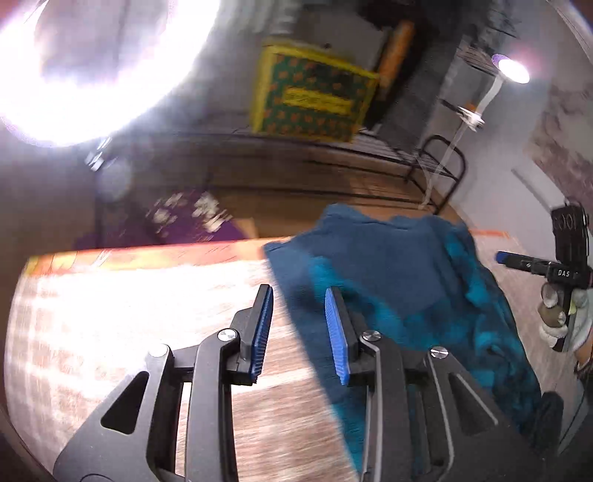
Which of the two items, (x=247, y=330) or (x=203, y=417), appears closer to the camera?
(x=203, y=417)

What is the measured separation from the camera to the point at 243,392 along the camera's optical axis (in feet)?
0.422

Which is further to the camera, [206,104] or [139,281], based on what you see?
[206,104]

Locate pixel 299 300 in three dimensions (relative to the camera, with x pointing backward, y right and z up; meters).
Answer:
(-0.188, 0.001, -0.056)

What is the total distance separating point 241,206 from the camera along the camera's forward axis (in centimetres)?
75.8

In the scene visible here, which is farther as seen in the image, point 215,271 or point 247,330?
point 215,271

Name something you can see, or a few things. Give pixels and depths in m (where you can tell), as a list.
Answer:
- purple floral cloth (193, 219): 0.410 m
- checked beige table cover (111, 315): 0.136 m
- black wire rack (434, 163)
- green-and-yellow patterned box (315, 100): 0.576 m

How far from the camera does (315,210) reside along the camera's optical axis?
2.793ft

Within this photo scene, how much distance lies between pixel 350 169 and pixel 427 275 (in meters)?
1.021

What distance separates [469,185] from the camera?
1170mm

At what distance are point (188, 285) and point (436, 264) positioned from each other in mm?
273

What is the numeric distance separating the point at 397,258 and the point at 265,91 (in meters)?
0.550

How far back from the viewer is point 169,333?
147mm

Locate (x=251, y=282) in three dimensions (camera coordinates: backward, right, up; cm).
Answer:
(-19.5, -4.2, -4.3)

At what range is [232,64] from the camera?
0.527 m

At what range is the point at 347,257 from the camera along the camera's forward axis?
22.7 cm

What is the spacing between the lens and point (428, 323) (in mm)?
188

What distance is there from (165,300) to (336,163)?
3.630ft
